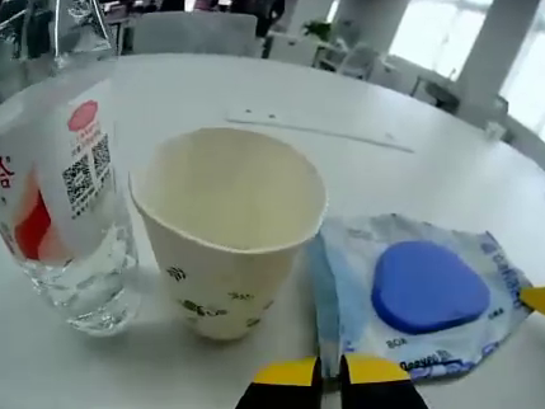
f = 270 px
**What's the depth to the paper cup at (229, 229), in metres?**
0.133 metres.

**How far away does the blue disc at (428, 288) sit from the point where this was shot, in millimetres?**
146 millimetres.

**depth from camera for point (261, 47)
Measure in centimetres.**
236.7 centimetres.

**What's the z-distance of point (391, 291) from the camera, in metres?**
0.142 metres.

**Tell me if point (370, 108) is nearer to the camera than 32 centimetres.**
Nope.

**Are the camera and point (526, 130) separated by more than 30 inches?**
Yep.

